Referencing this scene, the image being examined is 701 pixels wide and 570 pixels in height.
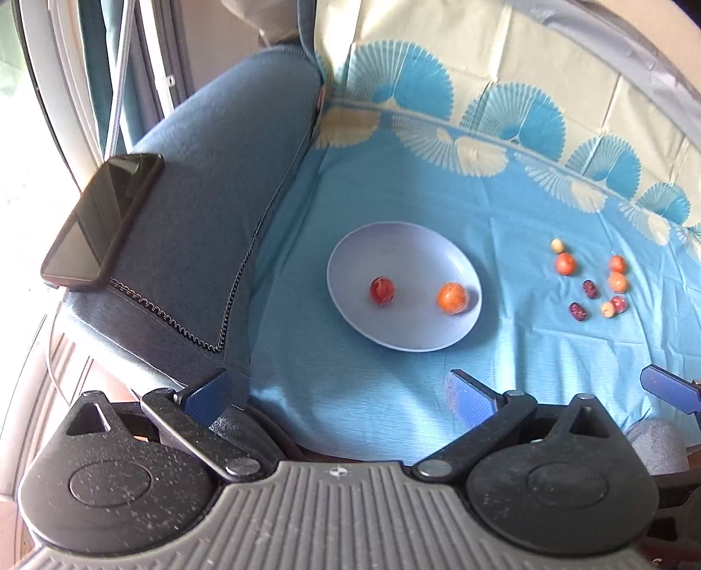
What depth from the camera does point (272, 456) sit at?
27.4 cm

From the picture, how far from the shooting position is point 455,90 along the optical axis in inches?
22.12

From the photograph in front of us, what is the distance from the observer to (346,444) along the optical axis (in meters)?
0.303

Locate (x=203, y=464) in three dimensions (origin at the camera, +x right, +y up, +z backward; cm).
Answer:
(-3.1, -3.9, -6.2)

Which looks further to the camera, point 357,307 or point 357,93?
point 357,93

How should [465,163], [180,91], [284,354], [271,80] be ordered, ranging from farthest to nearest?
[180,91] > [465,163] > [271,80] > [284,354]

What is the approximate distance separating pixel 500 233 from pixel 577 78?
46.2 cm

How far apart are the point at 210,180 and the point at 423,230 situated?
284 millimetres

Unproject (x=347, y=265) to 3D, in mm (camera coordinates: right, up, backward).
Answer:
(7, 33, -403)

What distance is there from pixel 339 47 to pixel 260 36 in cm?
20.3

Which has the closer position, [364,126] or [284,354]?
[284,354]

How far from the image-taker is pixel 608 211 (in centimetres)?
56.5

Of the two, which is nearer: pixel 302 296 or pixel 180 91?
pixel 302 296

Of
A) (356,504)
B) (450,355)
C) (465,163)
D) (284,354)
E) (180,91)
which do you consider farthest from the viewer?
(180,91)

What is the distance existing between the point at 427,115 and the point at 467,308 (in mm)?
465

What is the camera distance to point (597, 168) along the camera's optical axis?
59.2cm

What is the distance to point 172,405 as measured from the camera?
83 mm

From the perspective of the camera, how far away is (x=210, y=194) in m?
0.301

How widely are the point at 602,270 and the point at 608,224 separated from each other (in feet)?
0.579

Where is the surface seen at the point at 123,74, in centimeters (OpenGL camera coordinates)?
(-44.6, 44.5, -43.9)

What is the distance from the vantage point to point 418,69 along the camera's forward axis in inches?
21.44

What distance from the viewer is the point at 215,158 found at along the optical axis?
317 mm

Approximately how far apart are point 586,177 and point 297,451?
34.12 inches
